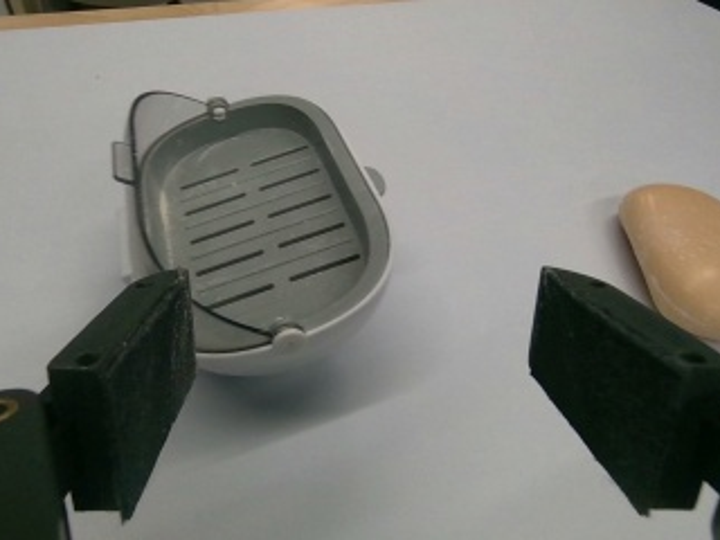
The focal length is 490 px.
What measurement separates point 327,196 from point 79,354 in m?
0.13

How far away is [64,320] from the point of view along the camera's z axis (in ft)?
0.58

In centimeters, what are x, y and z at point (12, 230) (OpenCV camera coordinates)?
(-15.5, -1.8, 20.1)

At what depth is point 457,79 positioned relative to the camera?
35.8cm

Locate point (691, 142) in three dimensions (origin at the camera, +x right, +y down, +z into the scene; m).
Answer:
(0.218, -0.084, 0.344)

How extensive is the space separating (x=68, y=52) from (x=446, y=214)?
0.890ft

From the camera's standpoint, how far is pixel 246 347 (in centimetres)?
13.5

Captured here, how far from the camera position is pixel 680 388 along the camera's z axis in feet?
0.23

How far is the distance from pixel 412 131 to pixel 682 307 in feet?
0.55

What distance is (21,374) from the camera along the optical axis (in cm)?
16.0

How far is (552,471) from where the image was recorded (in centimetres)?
17.2

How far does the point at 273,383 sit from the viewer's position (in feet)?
0.57

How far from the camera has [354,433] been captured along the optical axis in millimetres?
168

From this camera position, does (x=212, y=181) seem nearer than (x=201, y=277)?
No

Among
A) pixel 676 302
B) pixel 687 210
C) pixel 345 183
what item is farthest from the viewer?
pixel 687 210

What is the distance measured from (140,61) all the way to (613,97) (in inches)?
13.25

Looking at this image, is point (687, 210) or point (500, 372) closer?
point (500, 372)

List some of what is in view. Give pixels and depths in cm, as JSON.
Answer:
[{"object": "dish", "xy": [257, 230], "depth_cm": 18.0}, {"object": "soap", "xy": [700, 262], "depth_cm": 22.4}]
